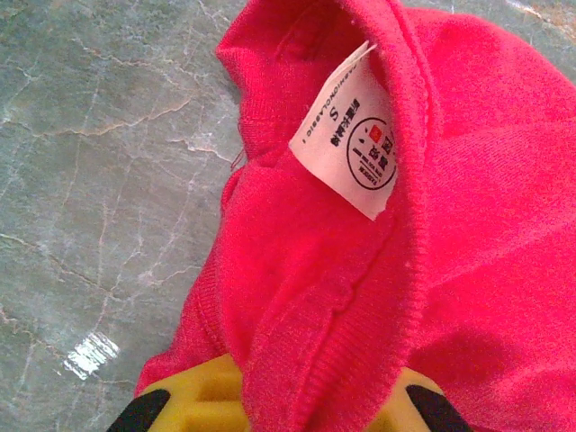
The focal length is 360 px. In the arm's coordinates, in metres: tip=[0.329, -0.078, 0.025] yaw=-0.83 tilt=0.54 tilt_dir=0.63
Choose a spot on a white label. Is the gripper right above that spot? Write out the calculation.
White label: at (343, 141)
Where the gripper would land: (285, 334)
Error right in the image ≈ 0.013 m
Error up in the image ≈ 0.049 m
Image right, in the arm's axes = (cos(yaw), sin(yaw)) = (cos(-0.83), sin(-0.83)) = (0.675, -0.738)
Image up, in the arm's axes = (-sin(yaw), cos(yaw)) = (0.738, 0.675)
Move = error right × image right + error up × image up = 0.013 × (0.675, -0.738) + 0.049 × (0.738, 0.675) = (0.045, 0.023) m
Target = tip + move = (0.329, -0.078) + (0.045, 0.023) = (0.374, -0.055) m
Length of the move = √(0.045² + 0.023²) = 0.051 m
Lined up (within 0.02 m)? 0.051 ≥ 0.02, so no
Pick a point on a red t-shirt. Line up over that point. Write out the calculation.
Red t-shirt: at (477, 98)
Where the gripper would land: (285, 334)
Error right in the image ≈ 0.048 m
Error up in the image ≈ 0.063 m
Image right, in the arm's axes = (cos(yaw), sin(yaw)) = (cos(-0.83), sin(-0.83)) = (0.675, -0.738)
Image up, in the arm's axes = (-sin(yaw), cos(yaw)) = (0.738, 0.675)
Move = error right × image right + error up × image up = 0.048 × (0.675, -0.738) + 0.063 × (0.738, 0.675) = (0.079, 0.007) m
Target = tip + move = (0.329, -0.078) + (0.079, 0.007) = (0.408, -0.071) m
Length of the move = √(0.079² + 0.007²) = 0.079 m
Lined up to begin with (within 0.02 m)? 0.079 ≥ 0.02, so no
